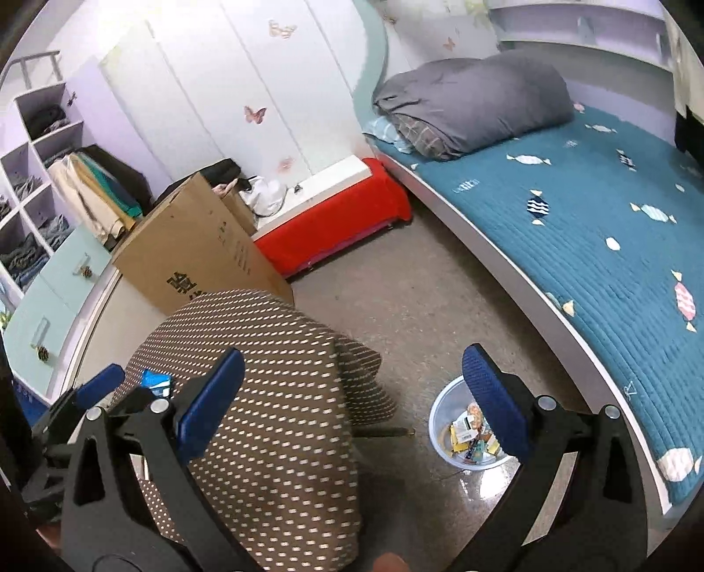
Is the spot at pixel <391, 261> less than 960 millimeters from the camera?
No
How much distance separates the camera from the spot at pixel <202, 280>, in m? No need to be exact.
0.96 meters
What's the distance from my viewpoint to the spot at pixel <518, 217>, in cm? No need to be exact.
62 centimeters
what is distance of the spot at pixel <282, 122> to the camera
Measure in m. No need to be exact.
1.30 meters
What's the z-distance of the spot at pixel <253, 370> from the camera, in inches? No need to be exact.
11 inches
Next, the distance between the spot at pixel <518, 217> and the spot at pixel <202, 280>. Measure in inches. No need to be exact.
44 inches
